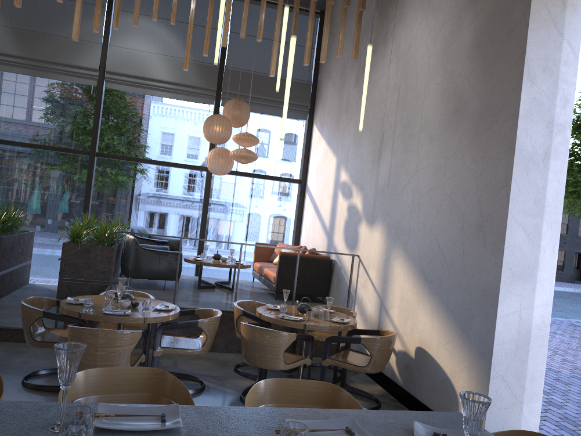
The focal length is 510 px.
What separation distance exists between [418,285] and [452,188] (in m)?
1.08

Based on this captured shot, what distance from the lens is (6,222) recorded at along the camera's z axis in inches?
288

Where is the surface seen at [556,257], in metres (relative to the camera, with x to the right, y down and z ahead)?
(2.14, 0.32, 4.15)

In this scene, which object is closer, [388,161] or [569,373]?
[388,161]

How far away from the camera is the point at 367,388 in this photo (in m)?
5.70

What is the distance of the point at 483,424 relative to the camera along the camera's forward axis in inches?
159

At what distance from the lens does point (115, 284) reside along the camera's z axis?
24.5ft

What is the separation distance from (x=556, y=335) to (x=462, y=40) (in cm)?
846

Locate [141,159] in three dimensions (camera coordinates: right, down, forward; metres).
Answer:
(-2.70, -1.05, 9.32)

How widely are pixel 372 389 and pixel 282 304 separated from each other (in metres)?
1.37

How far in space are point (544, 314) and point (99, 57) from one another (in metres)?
8.16

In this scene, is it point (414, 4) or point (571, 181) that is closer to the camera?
point (414, 4)

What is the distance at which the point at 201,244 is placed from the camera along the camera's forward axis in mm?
9557

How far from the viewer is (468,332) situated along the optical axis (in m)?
4.35

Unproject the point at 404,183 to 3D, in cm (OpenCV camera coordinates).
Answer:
(129, -40, 586)

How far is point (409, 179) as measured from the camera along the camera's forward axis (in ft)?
18.8

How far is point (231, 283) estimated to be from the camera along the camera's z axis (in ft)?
30.0

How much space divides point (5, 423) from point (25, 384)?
3689 mm

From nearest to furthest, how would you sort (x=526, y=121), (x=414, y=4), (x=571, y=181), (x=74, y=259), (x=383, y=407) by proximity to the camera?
(x=526, y=121) < (x=383, y=407) < (x=414, y=4) < (x=74, y=259) < (x=571, y=181)

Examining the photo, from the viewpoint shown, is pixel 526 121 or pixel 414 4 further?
pixel 414 4

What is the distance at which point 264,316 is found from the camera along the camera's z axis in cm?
527

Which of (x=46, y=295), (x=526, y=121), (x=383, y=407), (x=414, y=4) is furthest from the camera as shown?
(x=46, y=295)

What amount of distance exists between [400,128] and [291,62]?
1.81 m
